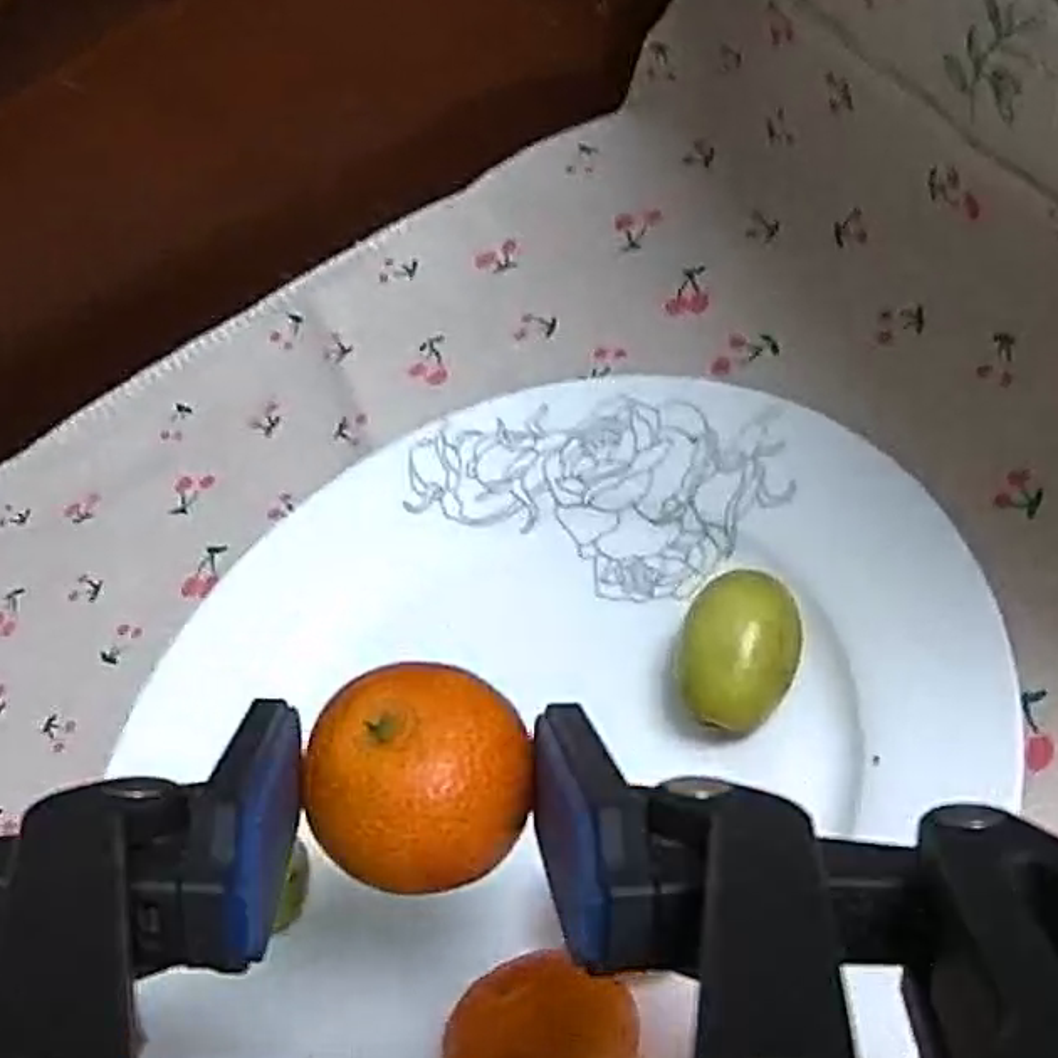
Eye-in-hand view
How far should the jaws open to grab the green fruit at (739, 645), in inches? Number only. 0.9
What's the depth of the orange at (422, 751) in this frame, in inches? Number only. 5.4
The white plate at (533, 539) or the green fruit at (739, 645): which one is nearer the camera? green fruit
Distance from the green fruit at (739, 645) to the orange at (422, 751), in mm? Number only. 103
